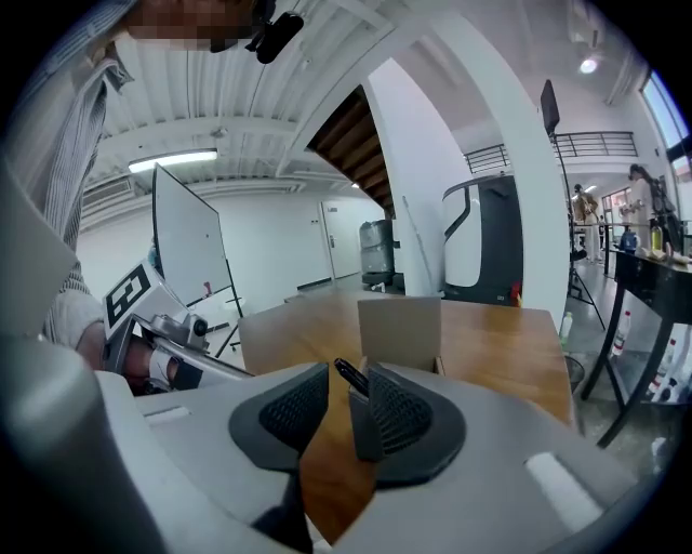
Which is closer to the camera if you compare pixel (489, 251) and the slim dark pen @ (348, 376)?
The slim dark pen @ (348, 376).
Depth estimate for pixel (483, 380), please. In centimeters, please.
Approximately 17.8 cm.
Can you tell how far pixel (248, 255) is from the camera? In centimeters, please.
Approximately 290.9 cm.
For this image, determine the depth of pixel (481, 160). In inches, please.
Approximately 154.9 in.
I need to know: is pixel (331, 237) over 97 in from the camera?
Yes.
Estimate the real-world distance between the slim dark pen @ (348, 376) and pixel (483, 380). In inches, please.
Approximately 9.0 in.
